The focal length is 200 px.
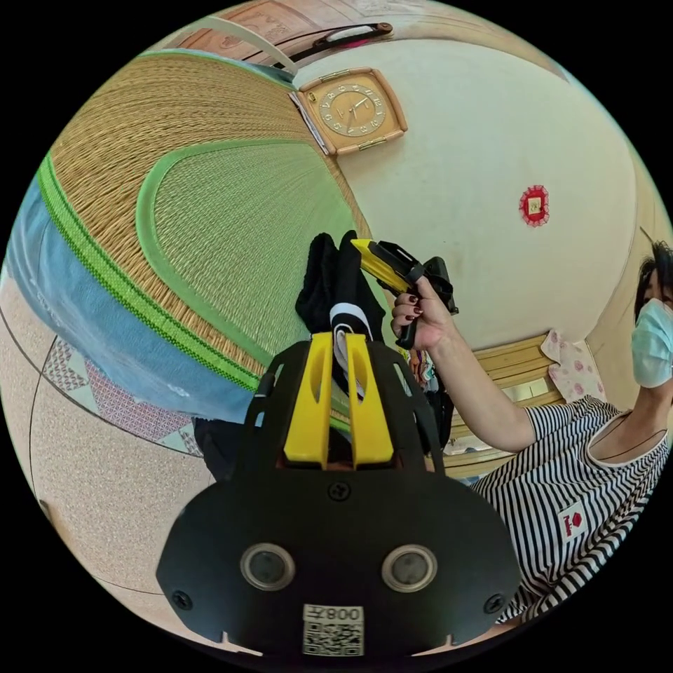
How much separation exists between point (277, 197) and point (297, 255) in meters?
0.117

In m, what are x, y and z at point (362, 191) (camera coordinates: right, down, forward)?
(0.133, -0.871, 0.934)

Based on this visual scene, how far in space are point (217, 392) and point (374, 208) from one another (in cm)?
125.1

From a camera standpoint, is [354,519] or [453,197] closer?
[354,519]

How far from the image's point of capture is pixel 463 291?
1.448 metres

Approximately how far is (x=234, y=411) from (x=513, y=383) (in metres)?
2.453

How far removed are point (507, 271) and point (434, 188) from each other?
0.934m

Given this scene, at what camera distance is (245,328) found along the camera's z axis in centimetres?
18.4

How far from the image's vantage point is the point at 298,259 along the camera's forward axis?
12.53 inches

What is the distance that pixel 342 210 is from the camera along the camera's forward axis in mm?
657

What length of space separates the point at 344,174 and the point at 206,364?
3.937ft

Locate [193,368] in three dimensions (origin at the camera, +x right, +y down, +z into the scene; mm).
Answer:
(-120, 21, 135)

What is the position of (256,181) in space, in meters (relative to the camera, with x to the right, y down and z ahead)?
(-0.128, -0.250, 0.227)

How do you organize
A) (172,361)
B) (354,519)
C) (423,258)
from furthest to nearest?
(423,258) > (172,361) > (354,519)

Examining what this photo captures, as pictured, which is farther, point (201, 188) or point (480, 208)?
point (480, 208)

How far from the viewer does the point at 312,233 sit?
38.4 cm

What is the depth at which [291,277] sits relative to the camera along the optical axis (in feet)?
0.937

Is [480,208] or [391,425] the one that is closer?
[391,425]

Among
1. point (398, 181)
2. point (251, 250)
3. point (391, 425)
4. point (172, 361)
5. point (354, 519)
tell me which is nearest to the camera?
point (354, 519)

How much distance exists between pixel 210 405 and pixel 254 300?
128mm

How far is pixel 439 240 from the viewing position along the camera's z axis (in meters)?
1.120

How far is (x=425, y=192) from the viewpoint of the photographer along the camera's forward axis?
0.875 m

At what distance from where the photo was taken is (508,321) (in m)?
1.624
